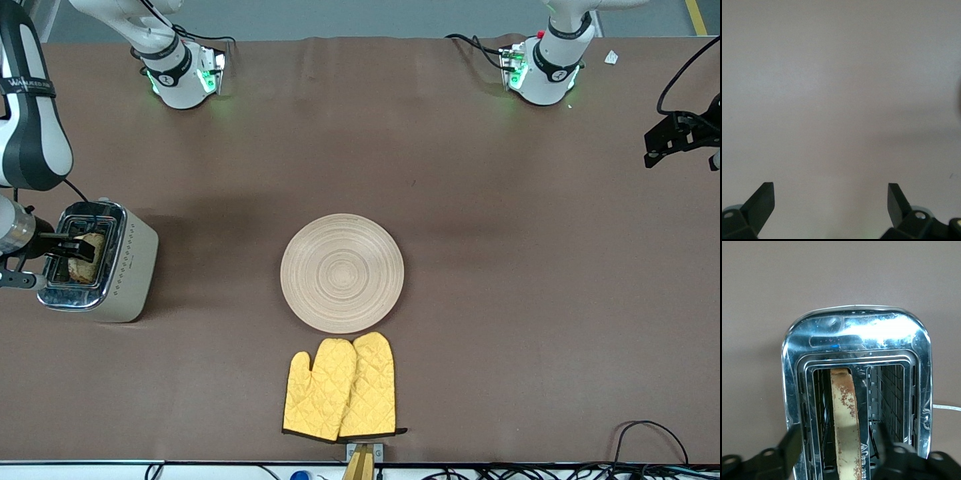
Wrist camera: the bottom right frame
The real-world distance between the speckled light-brown toast slice at (845,420) and the spot at pixel (855,432) is approximately 1.4 cm.
Relative to the camera, the speckled light-brown toast slice at (845,420) sits at a depth of 16.2 cm.
Seen from the camera, the spot at pixel (740,310) lies at a depth of 34.9 cm.
From where the picture was taken, the spot at pixel (919,328) is about 17.8 cm away.
Straight-line distance, the spot at pixel (897,268) to the spot at pixel (732,365): 35.0 cm.
For the spot at pixel (867,431) versus the spot at pixel (855,432), closer to the camera is the spot at pixel (855,432).
